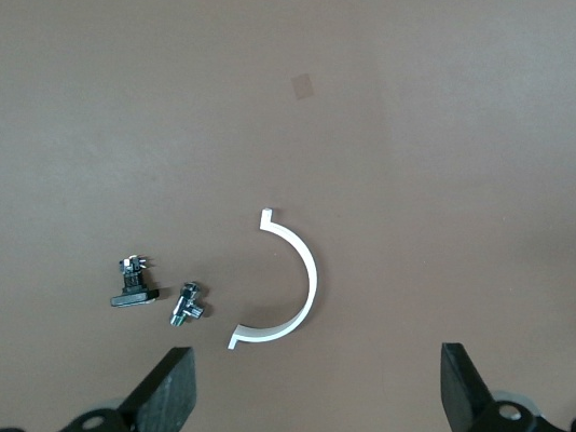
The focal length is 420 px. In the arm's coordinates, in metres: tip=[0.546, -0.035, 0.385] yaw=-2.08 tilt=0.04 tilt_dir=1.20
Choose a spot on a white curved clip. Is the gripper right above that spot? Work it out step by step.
White curved clip: at (243, 333)
Spot straight below the gripper: (351, 215)
Gap right in the picture ≈ -0.149 m
Gap up in the picture ≈ -0.156 m
Picture right, in the arm's axes = (cos(yaw), sin(yaw)) = (cos(-2.08), sin(-2.08)) = (-0.487, -0.873)
Picture up, in the arm's axes = (-sin(yaw), cos(yaw)) = (0.873, -0.487)
Move = gap right × picture right + gap up × picture up = -0.149 × (-0.487, -0.873) + (-0.156) × (0.873, -0.487) = (-0.064, 0.206) m
Goal = tip + move = (0.546, -0.035) + (-0.064, 0.206) = (0.482, 0.171) m
Distance to move = √((-0.064)² + 0.206²) = 0.216 m
Lined up (within 0.02 m)? 0.216 ≥ 0.02, so no
